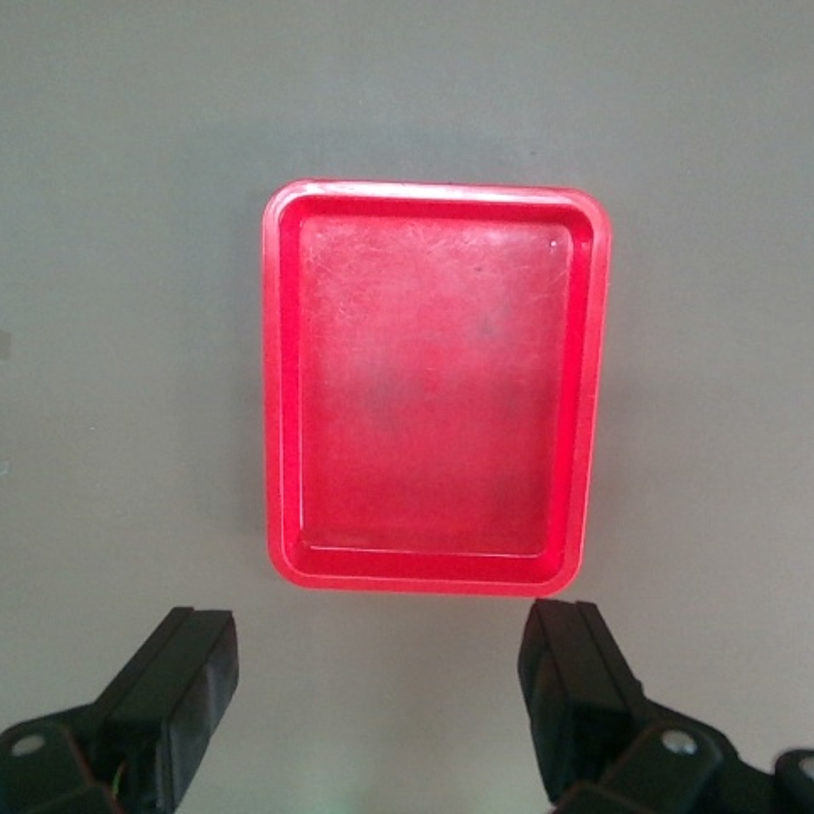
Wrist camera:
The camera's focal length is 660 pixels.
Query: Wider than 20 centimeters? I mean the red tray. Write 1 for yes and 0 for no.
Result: 1
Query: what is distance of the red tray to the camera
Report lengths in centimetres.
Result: 53.9 centimeters
